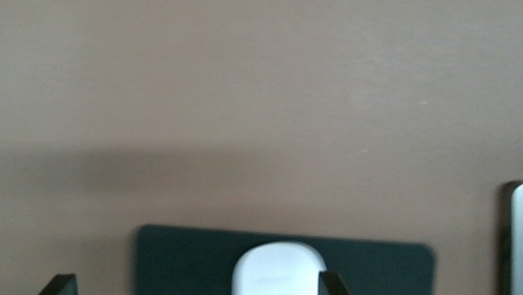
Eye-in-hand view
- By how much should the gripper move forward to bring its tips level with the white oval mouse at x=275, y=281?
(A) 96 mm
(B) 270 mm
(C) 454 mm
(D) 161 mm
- (A)
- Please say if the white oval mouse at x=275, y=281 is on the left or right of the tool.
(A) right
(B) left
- (A)
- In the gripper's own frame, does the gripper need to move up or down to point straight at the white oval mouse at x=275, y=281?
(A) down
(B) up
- (A)
